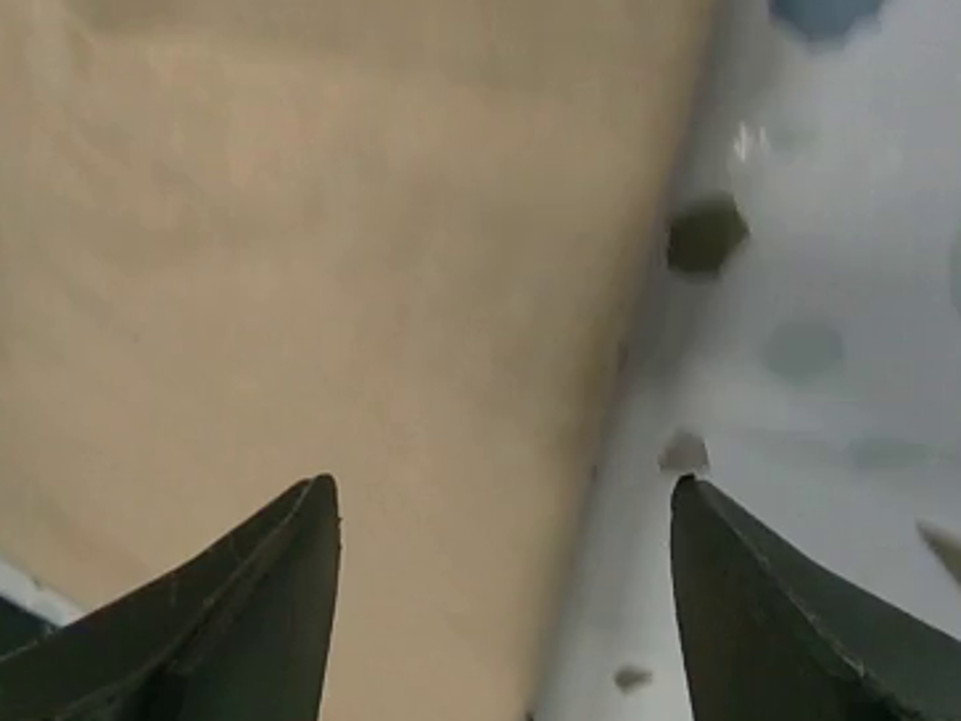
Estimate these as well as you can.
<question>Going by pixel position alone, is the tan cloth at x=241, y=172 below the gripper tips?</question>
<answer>no</answer>
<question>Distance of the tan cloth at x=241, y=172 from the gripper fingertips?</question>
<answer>0.106 m</answer>
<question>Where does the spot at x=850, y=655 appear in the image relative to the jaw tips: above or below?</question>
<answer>below</answer>
